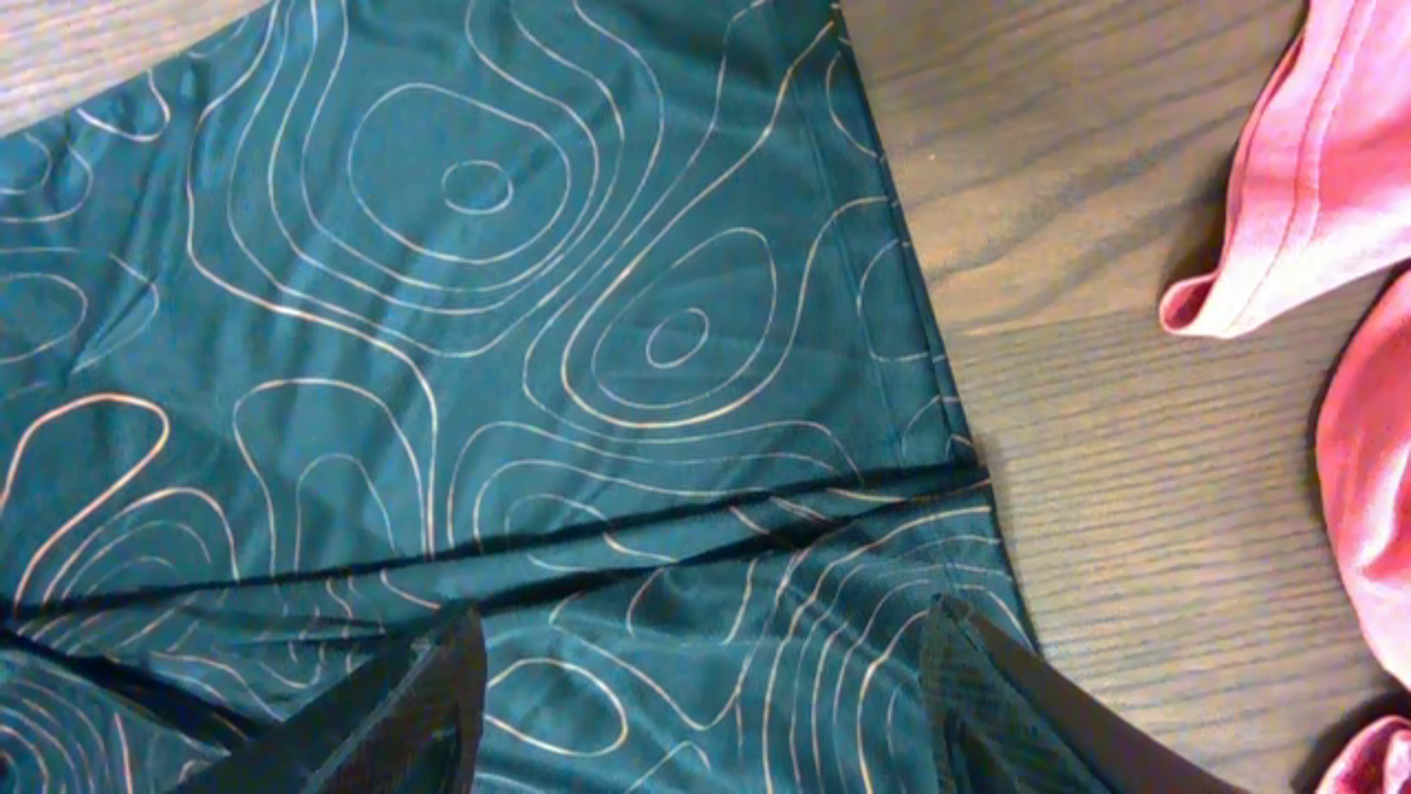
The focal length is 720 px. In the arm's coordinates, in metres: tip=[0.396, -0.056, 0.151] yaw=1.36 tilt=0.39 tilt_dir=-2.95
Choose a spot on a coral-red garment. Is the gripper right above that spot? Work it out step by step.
Coral-red garment: at (1319, 177)
Where the gripper would land: (773, 461)
Offset right in the image ~ 0.156 m
Offset up in the image ~ 0.092 m
Image right, in the arm's axes = (cos(yaw), sin(yaw)) = (cos(1.36), sin(1.36)) = (0.209, 0.978)
Image up, in the arm's axes = (-sin(yaw), cos(yaw)) = (-0.978, 0.209)
Move = offset right * image right + offset up * image up = 0.156 * (0.209, 0.978) + 0.092 * (-0.978, 0.209) = (-0.057, 0.172) m
Target = tip + move = (0.396, -0.056) + (-0.057, 0.172) = (0.339, 0.116) m
Length of the move = sqrt((-0.057)**2 + 0.172**2) = 0.181 m
Lined up (within 0.02 m)? 0.181 >= 0.02, so no
